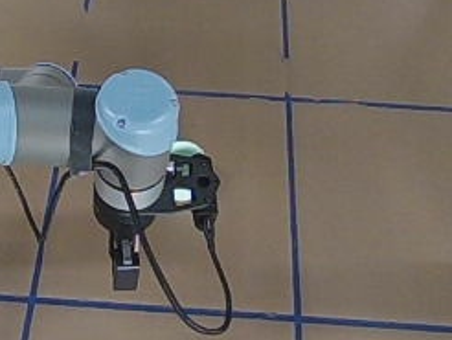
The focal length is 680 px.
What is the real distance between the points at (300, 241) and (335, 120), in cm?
25.2
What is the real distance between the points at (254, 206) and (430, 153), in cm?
32.9
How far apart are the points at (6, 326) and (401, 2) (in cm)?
97.2
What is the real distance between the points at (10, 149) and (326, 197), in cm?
66.3
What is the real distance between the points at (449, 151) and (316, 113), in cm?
23.3
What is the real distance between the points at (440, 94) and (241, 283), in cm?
53.1
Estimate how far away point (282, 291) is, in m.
1.03
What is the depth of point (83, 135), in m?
0.61
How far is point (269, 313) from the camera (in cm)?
101.0
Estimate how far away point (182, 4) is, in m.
1.37
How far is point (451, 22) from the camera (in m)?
1.35
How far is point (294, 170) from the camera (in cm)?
115.2
